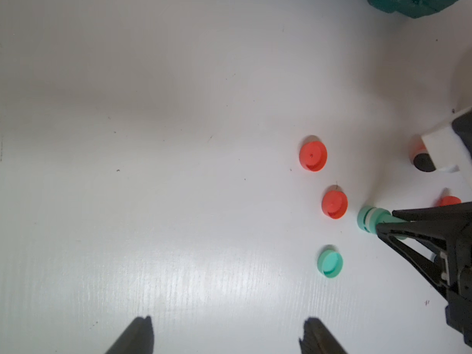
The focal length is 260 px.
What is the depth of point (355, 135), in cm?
26.0
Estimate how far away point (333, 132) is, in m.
0.251
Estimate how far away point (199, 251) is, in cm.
21.9
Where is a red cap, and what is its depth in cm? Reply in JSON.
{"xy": [314, 154], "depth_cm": 24.4}
